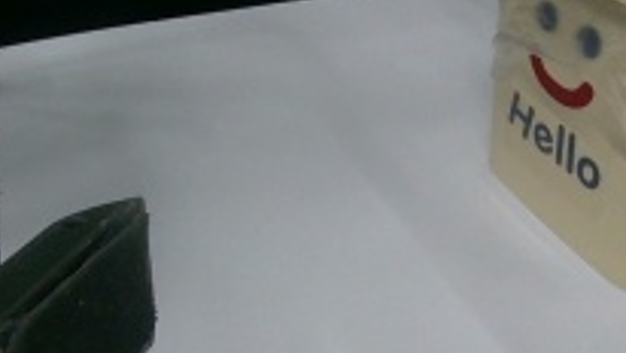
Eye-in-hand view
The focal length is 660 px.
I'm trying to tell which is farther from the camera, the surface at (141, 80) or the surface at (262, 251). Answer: the surface at (141, 80)
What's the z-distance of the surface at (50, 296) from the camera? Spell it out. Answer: seven centimetres
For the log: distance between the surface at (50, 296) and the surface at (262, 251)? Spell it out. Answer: twenty-seven centimetres
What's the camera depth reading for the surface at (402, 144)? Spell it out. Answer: forty-one centimetres
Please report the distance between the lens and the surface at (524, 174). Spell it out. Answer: thirty-four centimetres
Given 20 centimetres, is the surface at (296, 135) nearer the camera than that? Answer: no
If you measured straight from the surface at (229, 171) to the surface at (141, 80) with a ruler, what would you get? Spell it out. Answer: fourteen centimetres
